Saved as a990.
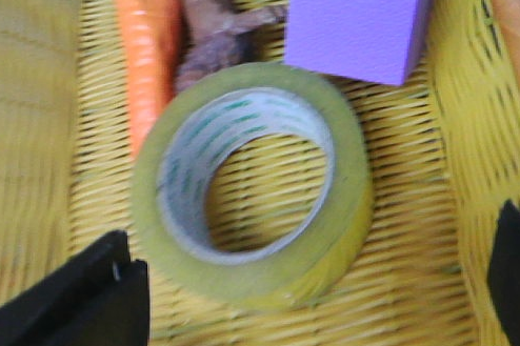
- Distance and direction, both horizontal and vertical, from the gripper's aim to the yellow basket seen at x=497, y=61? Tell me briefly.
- Move 79 millimeters right and 17 millimeters up to align with the yellow basket seen at x=497, y=61.
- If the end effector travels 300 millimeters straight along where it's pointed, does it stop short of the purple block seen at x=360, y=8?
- No
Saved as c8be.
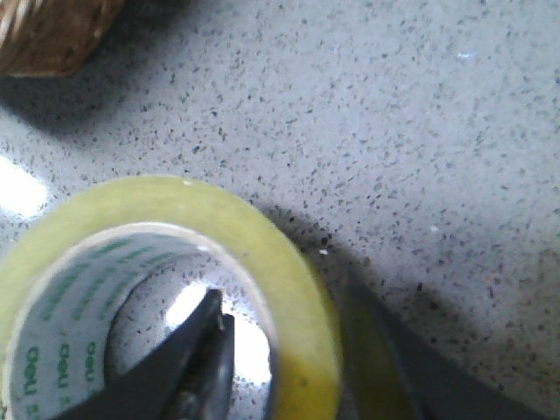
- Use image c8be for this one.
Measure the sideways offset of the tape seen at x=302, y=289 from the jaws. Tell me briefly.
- I'd say 4 millimeters right.
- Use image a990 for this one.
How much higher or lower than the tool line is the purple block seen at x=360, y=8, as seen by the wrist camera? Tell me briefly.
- A correction of 36 millimeters up.
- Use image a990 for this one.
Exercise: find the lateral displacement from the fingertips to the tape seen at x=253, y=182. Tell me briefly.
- Maybe 33 millimeters left.
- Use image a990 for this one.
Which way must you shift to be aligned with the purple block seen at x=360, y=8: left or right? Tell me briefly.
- For the purple block seen at x=360, y=8, it's right.
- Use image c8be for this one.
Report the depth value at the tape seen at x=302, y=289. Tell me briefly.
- Approximately 115 millimeters.
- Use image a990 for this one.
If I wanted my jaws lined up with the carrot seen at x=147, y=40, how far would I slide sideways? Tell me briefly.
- That's 94 millimeters left.
